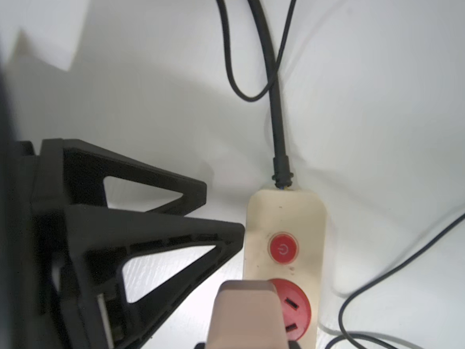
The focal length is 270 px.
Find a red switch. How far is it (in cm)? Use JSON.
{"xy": [283, 248], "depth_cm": 15.8}
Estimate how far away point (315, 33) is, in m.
0.17
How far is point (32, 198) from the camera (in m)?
0.09
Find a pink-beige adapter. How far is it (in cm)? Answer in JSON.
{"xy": [243, 315], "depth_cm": 8.4}
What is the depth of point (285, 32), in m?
0.17
